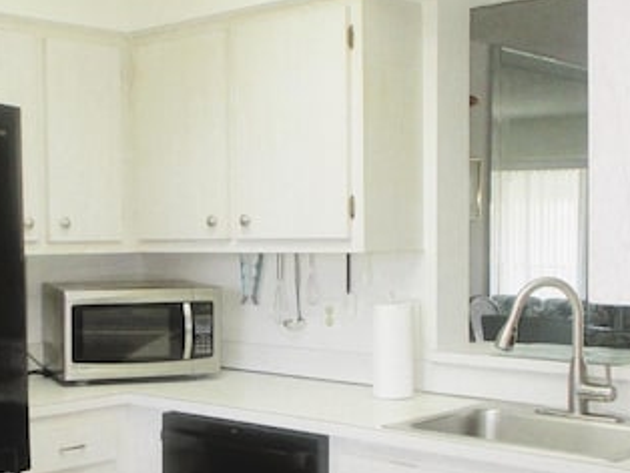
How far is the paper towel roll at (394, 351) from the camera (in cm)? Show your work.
Edge pixels: (394, 303), (394, 400)
Real size ≈ 28.8 cm
Apparent size = 400 − 303 = 97 px
Focal length ≈ 1030 px
Depth = focal length × real size ÷ apparent size = 1030 × 28.8 ÷ 97 = 305.8 cm
